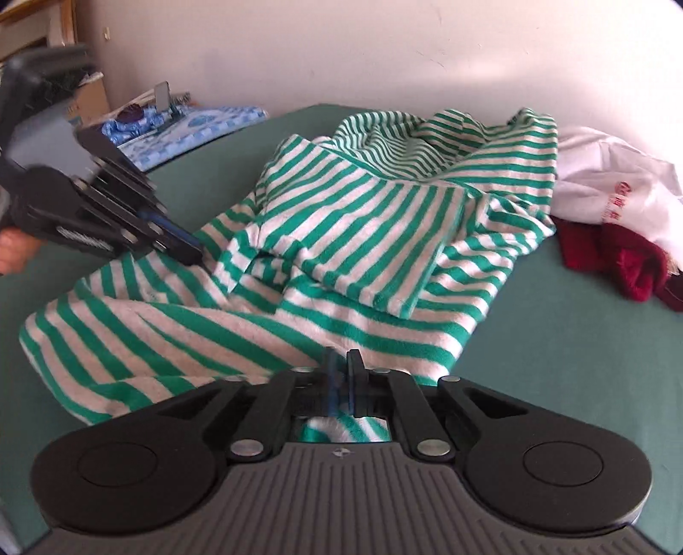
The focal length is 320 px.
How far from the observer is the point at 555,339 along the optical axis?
0.622 ft

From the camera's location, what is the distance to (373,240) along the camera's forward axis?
0.808 ft

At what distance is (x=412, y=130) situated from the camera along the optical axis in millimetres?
441

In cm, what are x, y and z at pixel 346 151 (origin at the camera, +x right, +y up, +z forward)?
(0.3, 16.3, 37.6)

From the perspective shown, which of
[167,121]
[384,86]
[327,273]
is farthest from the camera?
[167,121]

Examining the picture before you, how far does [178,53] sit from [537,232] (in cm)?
114.1

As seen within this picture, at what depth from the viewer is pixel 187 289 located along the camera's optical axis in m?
0.204

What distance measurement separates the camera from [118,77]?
1.005m

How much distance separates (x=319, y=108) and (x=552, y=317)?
60.5cm

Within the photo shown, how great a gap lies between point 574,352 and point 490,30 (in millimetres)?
523

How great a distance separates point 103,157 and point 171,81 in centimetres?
104.2

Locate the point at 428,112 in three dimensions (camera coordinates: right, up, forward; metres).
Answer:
(0.165, 0.329, 0.544)

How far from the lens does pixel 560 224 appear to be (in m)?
0.274

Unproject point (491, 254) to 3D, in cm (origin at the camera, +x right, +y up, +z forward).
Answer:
(11.2, 2.0, 22.3)

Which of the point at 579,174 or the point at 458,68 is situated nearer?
the point at 579,174

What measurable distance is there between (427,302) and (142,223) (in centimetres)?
19.6

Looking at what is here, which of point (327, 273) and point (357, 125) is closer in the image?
point (327, 273)

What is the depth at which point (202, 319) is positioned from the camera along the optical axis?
0.510 feet

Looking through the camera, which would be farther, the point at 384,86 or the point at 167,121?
the point at 167,121

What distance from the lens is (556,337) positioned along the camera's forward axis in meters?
0.191

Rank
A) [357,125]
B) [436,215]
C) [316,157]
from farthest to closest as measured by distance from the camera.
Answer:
[357,125], [316,157], [436,215]

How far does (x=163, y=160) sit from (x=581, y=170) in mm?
692

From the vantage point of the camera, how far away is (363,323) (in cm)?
19.4
